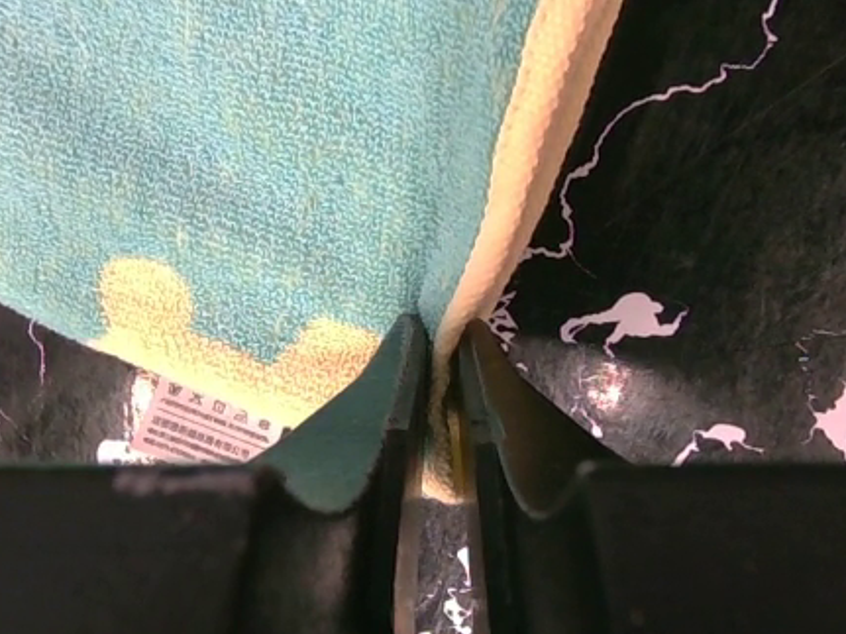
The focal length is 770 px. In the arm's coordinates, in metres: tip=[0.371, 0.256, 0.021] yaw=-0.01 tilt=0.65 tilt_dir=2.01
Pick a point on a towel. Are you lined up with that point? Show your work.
Towel: at (209, 52)
Where the gripper would land if lowered vertically: (440, 336)
Gap right in the picture ≈ -0.044 m
Gap up in the picture ≈ 0.054 m
Picture right, in the arm's axes = (cos(yaw), sin(yaw)) = (cos(-0.01), sin(-0.01)) = (1.000, -0.010)
Picture up, in the arm's axes = (-sin(yaw), cos(yaw)) = (0.010, 1.000)
Move = gap right × picture right + gap up × picture up = -0.044 × (1.000, -0.010) + 0.054 × (0.010, 1.000) = (-0.043, 0.054) m
Target = tip + move = (0.371, 0.256) + (-0.043, 0.054) = (0.328, 0.310) m
Distance to move = √((-0.043)² + 0.054²) = 0.069 m
Lined up (within 0.02 m)? 0.069 ≥ 0.02, so no
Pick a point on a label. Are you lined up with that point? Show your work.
Label: at (191, 424)
Where the gripper would land if lowered vertically: (440, 336)
Gap right in the picture ≈ -0.072 m
Gap up in the picture ≈ -0.039 m
Picture right, in the arm's axes = (cos(yaw), sin(yaw)) = (cos(-0.01), sin(-0.01)) = (1.000, -0.010)
Picture up, in the arm's axes = (-sin(yaw), cos(yaw)) = (0.010, 1.000)
Move = gap right × picture right + gap up × picture up = -0.072 × (1.000, -0.010) + (-0.039) × (0.010, 1.000) = (-0.072, -0.038) m
Target = tip + move = (0.371, 0.256) + (-0.072, -0.038) = (0.299, 0.218) m
Distance to move = √((-0.072)² + (-0.038)²) = 0.081 m
Lined up (within 0.02 m)? 0.081 ≥ 0.02, so no
